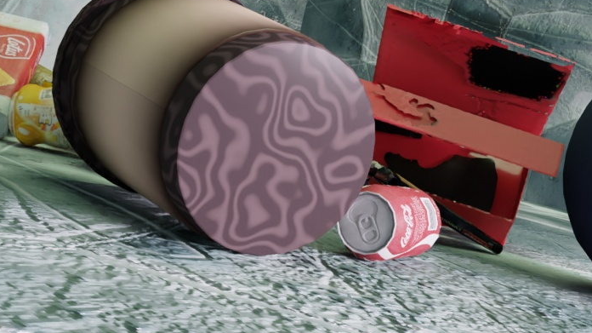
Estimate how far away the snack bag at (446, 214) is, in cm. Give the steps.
Edges: (369, 172), (503, 246)
True size ≈ 15.2 cm
Size in pixels = sqrt((503 - 369)^2 + (246 - 172)^2) = 153 px
Focal length ≈ 780 px
Depth = focal length * true size / size in pixels = 780 * 15.2 / 153 = 77.5 cm
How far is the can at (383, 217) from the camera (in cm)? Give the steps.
Edges: (337, 223), (441, 223)
True size ≈ 7.6 cm
Size in pixels = 441 - 337 = 104 px
Depth = focal length * true size / size in pixels = 780 * 7.6 / 104 = 57.0 cm
